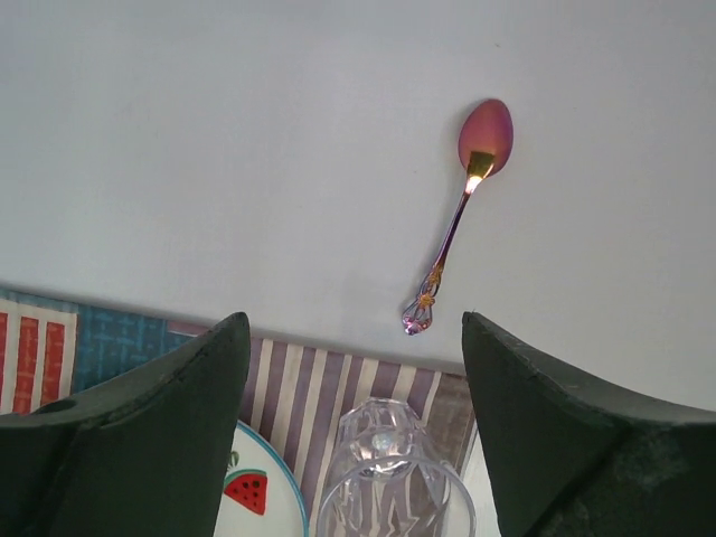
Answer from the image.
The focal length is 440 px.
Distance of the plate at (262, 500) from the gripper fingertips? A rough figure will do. 23 cm
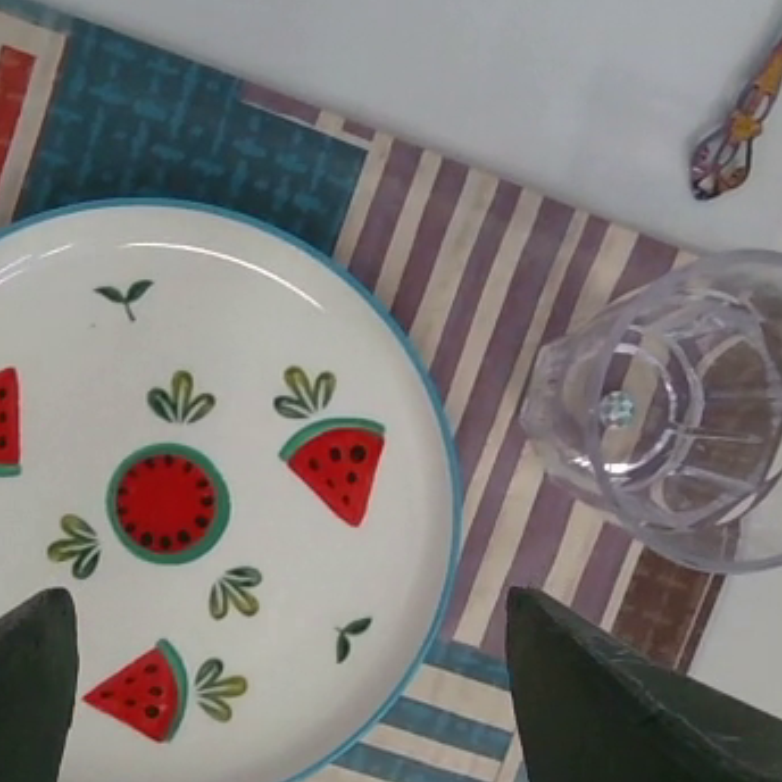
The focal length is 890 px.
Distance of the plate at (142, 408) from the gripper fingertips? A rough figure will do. 17 cm
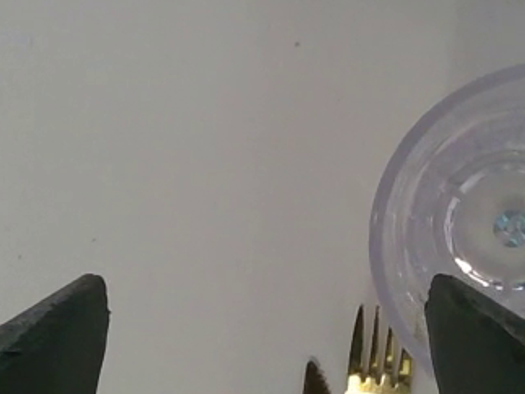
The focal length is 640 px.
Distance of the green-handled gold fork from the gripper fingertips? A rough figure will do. 11 cm
